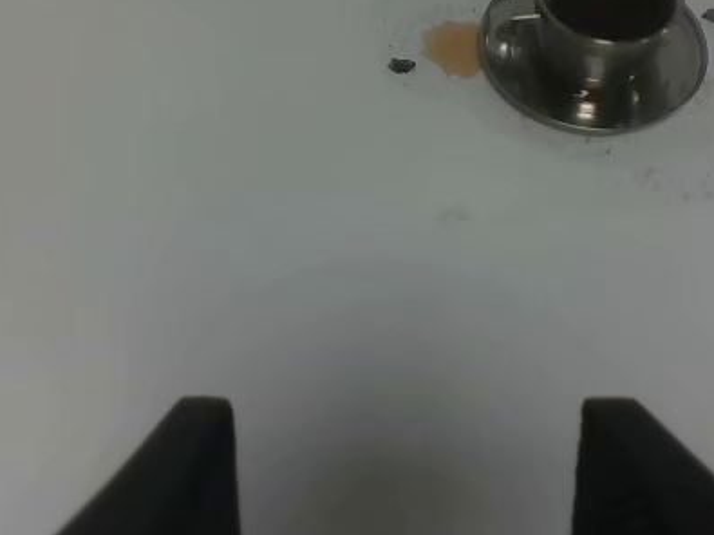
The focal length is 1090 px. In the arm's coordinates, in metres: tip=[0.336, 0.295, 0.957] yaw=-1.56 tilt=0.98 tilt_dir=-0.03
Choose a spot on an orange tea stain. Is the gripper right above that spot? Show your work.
Orange tea stain: pixel (454, 49)
Where the gripper would land: below the image
Offset right in the image ~ 0.043 m
Offset up in the image ~ 0.251 m
Image right, in the arm's axes = (cos(yaw), sin(yaw)) = (cos(-1.56), sin(-1.56)) = (0.011, -1.000)
Image up, in the arm's axes = (-sin(yaw), cos(yaw)) = (1.000, 0.011)
Move = offset right * image right + offset up * image up = 0.043 * (0.011, -1.000) + 0.251 * (1.000, 0.011) = (0.251, -0.040) m
Target = tip + move = (0.336, 0.295) + (0.251, -0.040) = (0.587, 0.255) m
Distance to move = sqrt(0.251**2 + (-0.040)**2) = 0.254 m
Lined up (within 0.02 m)? 0.254 >= 0.02, so no
